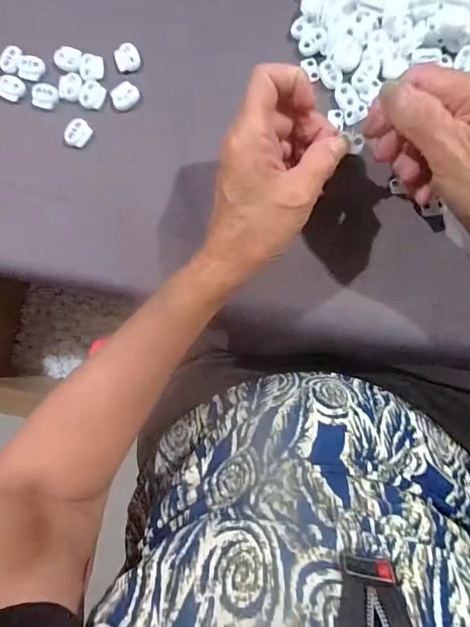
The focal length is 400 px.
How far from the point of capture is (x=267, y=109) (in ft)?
0.785

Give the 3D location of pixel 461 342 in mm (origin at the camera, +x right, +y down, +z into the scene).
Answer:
(189, 25, 334)

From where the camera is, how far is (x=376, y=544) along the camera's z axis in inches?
8.54

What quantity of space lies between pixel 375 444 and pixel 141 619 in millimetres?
182

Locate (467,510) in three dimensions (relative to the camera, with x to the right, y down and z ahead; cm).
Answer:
(16.4, 13.8, 28.1)

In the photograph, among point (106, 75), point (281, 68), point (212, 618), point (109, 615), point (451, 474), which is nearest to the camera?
point (212, 618)

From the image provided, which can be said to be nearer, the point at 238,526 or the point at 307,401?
the point at 238,526

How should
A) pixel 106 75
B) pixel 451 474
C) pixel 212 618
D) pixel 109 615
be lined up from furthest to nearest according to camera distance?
pixel 106 75, pixel 451 474, pixel 109 615, pixel 212 618

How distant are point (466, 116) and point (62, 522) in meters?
0.340

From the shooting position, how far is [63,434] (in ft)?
0.869

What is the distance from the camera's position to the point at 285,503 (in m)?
0.250

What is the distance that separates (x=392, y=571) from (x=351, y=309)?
16.6 cm

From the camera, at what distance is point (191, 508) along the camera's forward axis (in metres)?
0.287

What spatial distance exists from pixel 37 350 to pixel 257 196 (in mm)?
754

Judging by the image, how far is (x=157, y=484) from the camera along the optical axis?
1.142 ft

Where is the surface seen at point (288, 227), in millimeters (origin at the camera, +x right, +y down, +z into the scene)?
(32, -52, 240)

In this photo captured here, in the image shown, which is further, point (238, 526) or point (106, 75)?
point (106, 75)

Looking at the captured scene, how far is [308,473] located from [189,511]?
89 millimetres

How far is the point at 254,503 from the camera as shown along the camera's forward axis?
0.259 m

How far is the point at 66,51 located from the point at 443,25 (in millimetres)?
294

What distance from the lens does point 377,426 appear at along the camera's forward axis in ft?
0.987

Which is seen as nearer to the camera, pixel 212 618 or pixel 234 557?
pixel 212 618

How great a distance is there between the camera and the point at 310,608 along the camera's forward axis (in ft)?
0.603
